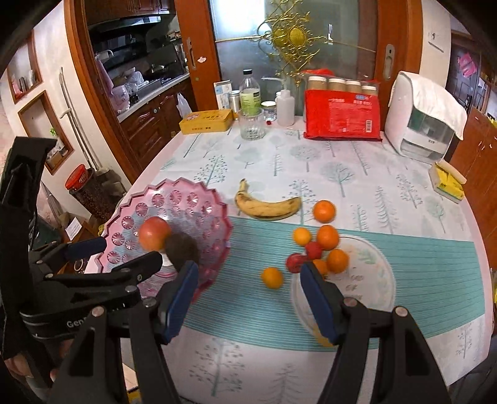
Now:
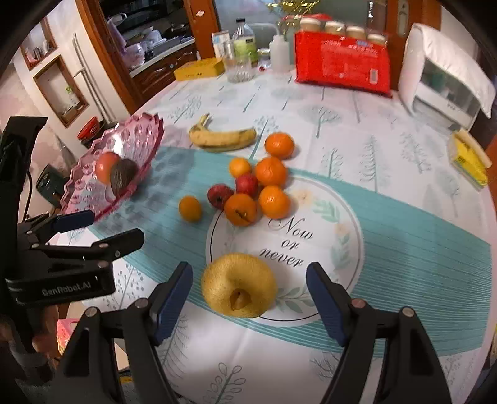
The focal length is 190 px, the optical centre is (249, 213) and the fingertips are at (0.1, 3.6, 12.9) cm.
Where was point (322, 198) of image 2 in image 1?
[361, 248]
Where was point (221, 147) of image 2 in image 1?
[276, 217]
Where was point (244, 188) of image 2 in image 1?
[315, 255]
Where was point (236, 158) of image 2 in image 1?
[298, 228]
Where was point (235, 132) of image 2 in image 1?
[286, 202]
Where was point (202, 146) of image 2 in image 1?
[256, 216]
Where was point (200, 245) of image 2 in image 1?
[289, 305]
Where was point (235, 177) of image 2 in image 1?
[303, 246]
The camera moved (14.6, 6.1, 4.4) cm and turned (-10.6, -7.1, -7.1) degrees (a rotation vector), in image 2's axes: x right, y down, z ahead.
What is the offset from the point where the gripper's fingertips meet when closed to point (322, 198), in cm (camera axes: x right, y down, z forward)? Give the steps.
Same point in image 1: (361, 248)
Lens distortion: too large to triangulate
Depth by eye ≈ 25.3 cm
Right of the camera ≈ 10.3 cm
Down from the camera ≈ -2.2 cm
Offset = (right, down, depth) − fingertips = (10.3, -2.2, 25.3) − (0.1, 3.6, 12.9) = (10.2, -5.8, 12.4) cm
Would closing now pinch that exact spot? no
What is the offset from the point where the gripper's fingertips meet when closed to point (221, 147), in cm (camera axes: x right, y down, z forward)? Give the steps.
Same point in image 1: (276, 217)
Lens distortion: small
With the camera's turn undone = (276, 217) rotated by (10.6, 7.1, 7.1) degrees = (303, 186)
Shift in x = 303 − 221 = 82 px
Pixels from centre = 303 − 249 = 54 px
Depth = (focal length × move right − pixels from centre × move ahead) / shift = (190 × 14.6 − 54 × 4.4) / 82 = (2774 − 237.6) / 82 = 2536.4 / 82 = 30.9 cm
Right of the camera ≈ -4.7 cm
Down from the camera ≈ -11.3 cm
Offset = (right, down, depth) − fingertips = (-4.7, -11.3, 30.9) − (0.1, 3.6, 12.9) = (-4.8, -14.9, 18.0) cm
Would closing now pinch that exact spot? no
